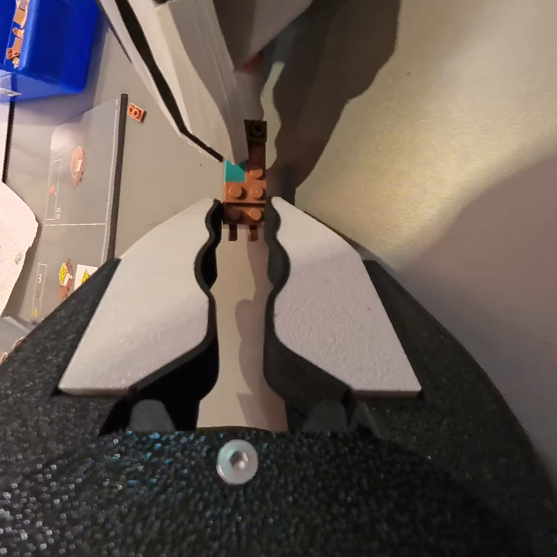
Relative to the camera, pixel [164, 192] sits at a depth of 19.3 centimeters.
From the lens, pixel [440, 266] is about 11.4 centimeters away.
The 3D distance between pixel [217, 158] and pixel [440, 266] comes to 9.1 centimeters.
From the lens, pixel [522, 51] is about 9.9 centimeters away.
